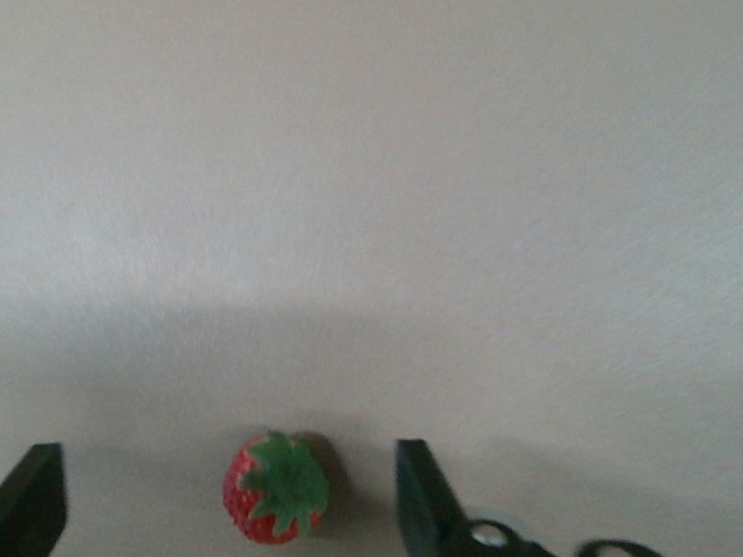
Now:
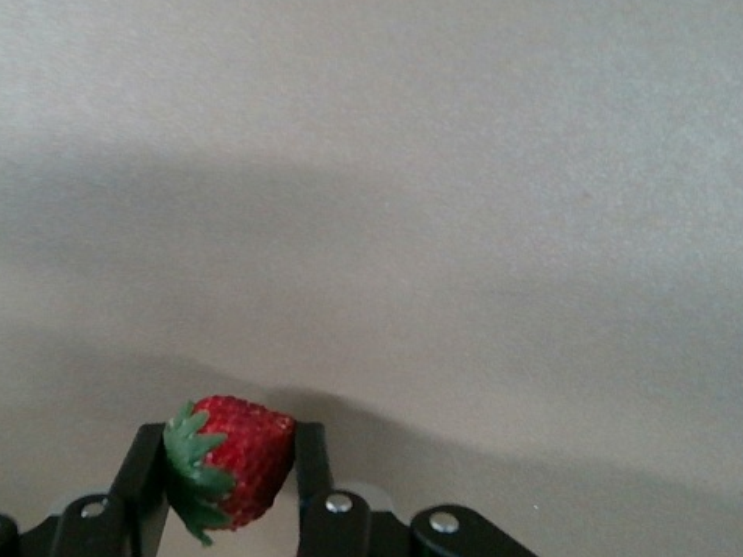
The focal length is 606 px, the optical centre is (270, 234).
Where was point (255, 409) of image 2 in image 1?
moved
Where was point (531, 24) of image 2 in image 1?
[702, 480]
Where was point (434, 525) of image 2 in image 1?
on the gripper
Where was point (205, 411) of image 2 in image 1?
moved
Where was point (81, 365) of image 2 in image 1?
out of view
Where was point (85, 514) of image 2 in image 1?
on the gripper
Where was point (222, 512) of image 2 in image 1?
moved
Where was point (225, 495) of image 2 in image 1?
moved
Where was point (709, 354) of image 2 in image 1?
out of view
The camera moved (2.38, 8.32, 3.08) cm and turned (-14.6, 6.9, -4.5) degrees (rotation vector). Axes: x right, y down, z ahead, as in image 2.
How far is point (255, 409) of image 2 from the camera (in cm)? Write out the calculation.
Same point in image 1: it moved, so can't triangulate
Estimated depth ≈ 14.6 cm
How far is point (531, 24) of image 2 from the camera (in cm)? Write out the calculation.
Same point in image 1: (702, 480)
Lens distortion: small
Corrected for the turn = (702, 480) rotated by (14.6, -6.9, 4.5) degrees = (564, 329)
Parallax in y = 329 - 24 = 305 px
Pixels from centre = 329 - 234 = 95 px
Depth = (focal length · move down - pixels from centre · move ahead) / parallax = (606 · 8.32 - 95 · 3.08) / 305 = (5041.92 - 292.6) / 305 = 4749.32 / 305 = 15.6 cm
